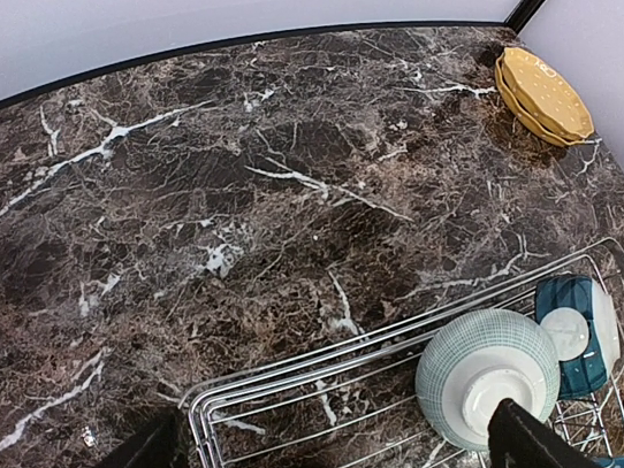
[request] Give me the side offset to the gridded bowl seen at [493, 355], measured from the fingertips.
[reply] right: 10.1 centimeters
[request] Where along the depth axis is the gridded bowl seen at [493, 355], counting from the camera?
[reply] 22.9 centimeters
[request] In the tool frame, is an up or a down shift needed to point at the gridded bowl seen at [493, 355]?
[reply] down
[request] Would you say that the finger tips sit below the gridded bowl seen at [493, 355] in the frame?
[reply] yes
